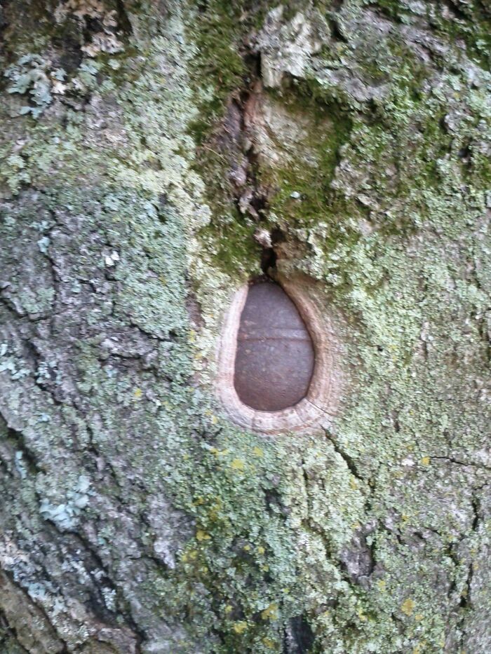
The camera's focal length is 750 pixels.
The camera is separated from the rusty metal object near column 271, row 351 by 37.5 centimeters.
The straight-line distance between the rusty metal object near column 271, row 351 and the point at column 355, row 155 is 10.4 centimeters.
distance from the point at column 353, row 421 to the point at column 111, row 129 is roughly 18.2 centimeters
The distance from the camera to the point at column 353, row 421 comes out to 36.6 centimeters.
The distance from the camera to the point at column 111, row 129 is 35.3 centimeters.
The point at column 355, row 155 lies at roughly 36.0 centimeters from the camera.
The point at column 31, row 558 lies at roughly 34.1 centimeters from the camera.
